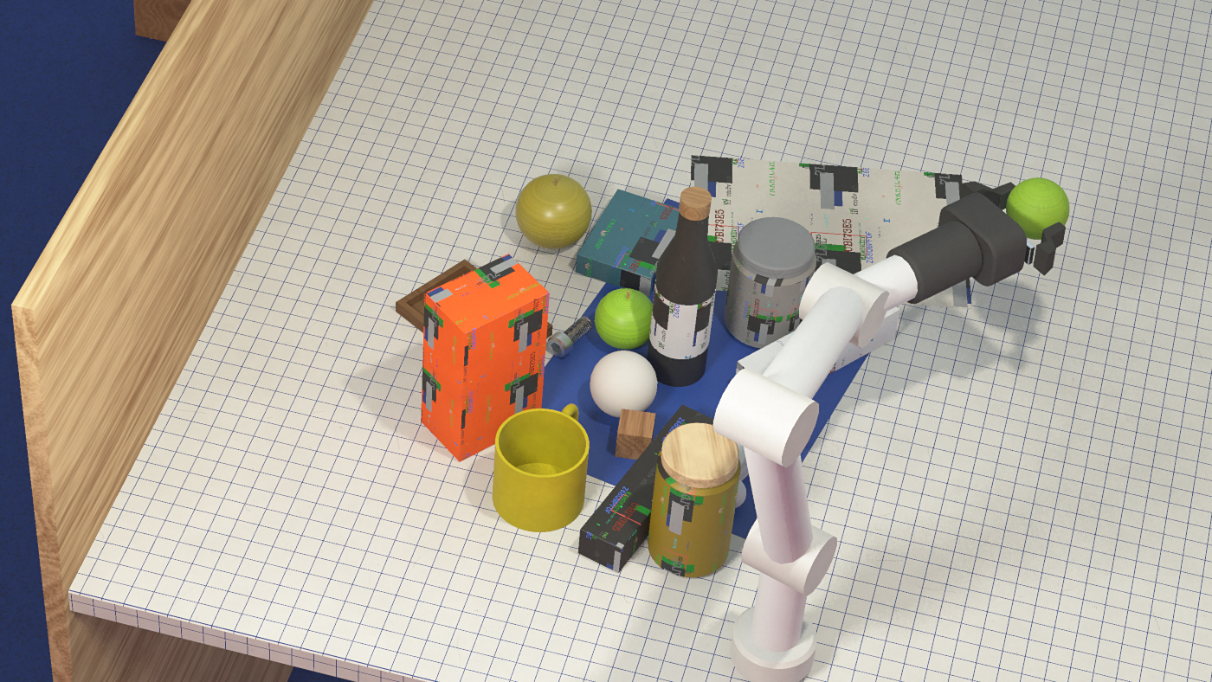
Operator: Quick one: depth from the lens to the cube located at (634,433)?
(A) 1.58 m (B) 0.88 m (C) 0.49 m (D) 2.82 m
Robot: (D)
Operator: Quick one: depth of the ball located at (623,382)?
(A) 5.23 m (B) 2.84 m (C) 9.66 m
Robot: (B)
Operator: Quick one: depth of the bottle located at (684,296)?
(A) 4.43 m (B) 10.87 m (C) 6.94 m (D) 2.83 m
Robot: (D)
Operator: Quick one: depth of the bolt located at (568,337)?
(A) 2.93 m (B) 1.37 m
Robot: (A)
